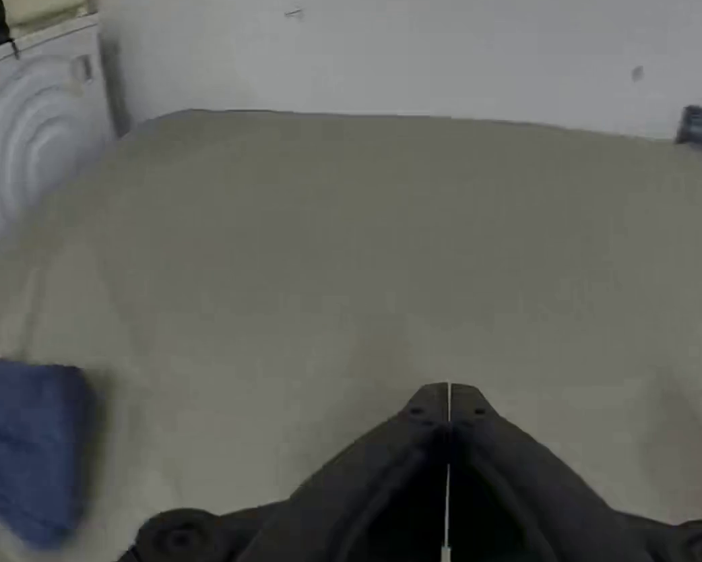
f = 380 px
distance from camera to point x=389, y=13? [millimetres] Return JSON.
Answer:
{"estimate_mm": 800}
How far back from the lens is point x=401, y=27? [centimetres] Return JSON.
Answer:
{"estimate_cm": 81.8}
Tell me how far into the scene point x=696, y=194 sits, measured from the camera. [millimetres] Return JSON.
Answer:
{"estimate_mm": 545}
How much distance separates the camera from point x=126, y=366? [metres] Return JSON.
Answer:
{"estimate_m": 0.359}
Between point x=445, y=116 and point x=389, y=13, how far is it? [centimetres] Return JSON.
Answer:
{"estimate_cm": 32.0}
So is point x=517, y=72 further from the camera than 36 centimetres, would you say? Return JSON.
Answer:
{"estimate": true}
